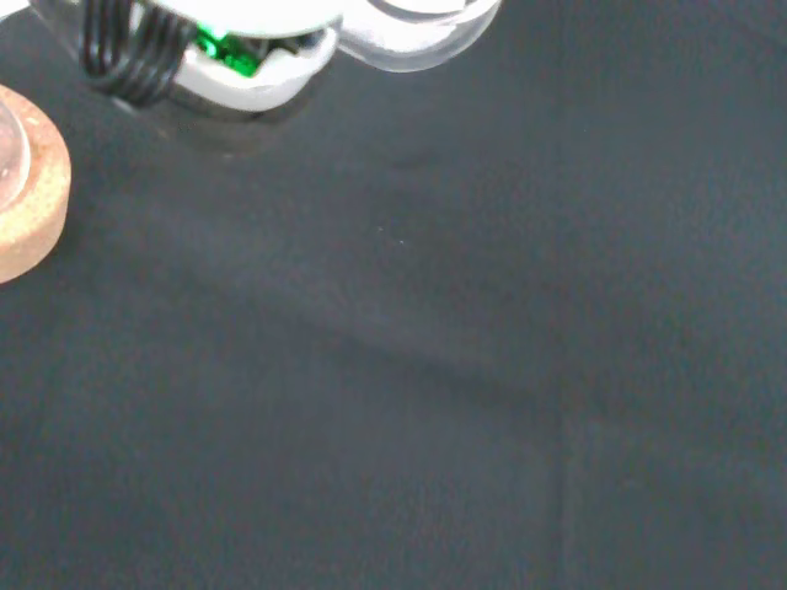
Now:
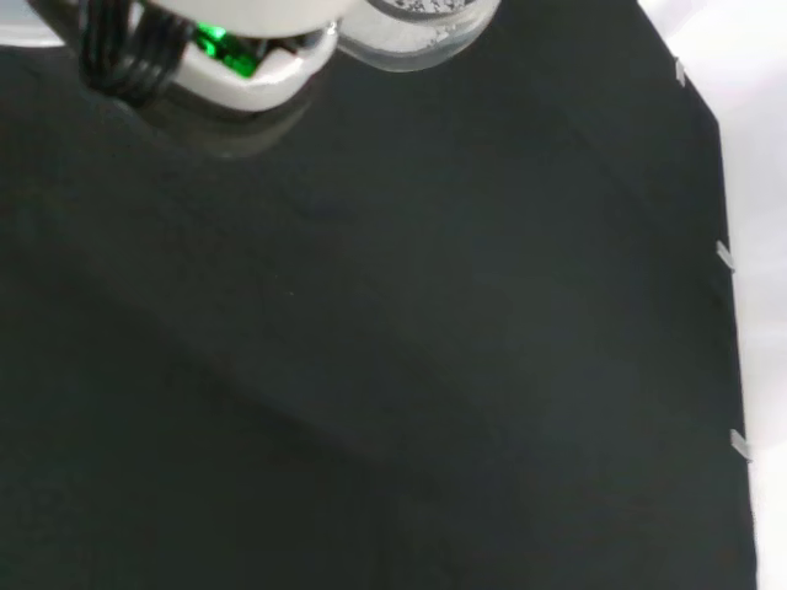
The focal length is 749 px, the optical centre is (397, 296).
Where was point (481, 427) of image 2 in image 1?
[651, 331]
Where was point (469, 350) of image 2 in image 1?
[617, 256]
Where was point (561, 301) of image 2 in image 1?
[722, 181]
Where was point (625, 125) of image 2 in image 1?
out of view
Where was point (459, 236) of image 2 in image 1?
[578, 142]
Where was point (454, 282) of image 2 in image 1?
[583, 190]
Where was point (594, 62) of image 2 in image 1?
out of view
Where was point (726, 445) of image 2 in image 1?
out of view
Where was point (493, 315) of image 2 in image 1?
[639, 213]
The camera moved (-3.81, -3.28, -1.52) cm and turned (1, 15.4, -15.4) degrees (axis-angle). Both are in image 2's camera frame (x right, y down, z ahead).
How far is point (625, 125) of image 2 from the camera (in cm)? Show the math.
Match in image 1: out of view, so can't triangulate
Depth by eye ≈ 81.5 cm
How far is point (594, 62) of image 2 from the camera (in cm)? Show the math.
Match in image 1: out of view, so can't triangulate
Depth by eye ≈ 80.1 cm
